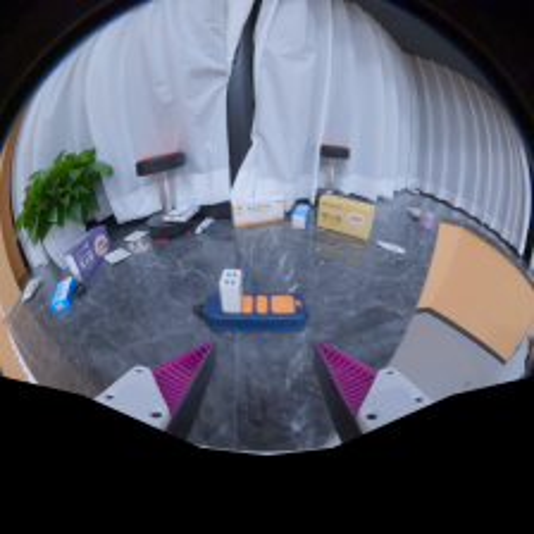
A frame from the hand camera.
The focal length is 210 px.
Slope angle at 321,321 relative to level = 0 degrees
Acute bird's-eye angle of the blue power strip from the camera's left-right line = 1 degree
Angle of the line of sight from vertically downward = 55 degrees
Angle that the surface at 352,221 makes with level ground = 88 degrees
